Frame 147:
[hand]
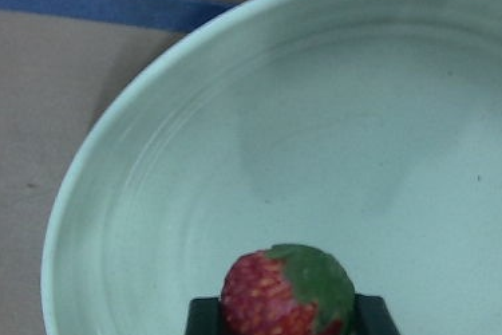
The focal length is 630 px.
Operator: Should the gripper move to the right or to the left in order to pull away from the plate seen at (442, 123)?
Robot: Left
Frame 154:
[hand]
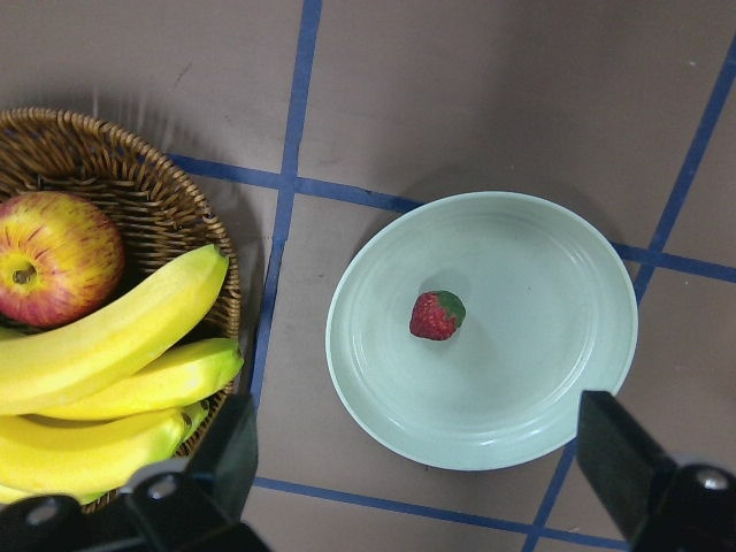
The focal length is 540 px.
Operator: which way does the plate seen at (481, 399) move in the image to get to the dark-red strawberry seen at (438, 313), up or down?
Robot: Up
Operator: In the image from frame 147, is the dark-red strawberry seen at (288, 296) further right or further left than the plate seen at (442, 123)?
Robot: Left
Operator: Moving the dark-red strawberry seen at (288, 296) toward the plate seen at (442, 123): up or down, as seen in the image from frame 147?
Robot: Up
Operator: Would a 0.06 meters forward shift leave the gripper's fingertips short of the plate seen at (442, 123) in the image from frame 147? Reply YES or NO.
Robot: NO
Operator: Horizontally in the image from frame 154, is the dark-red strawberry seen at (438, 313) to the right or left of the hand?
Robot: Right
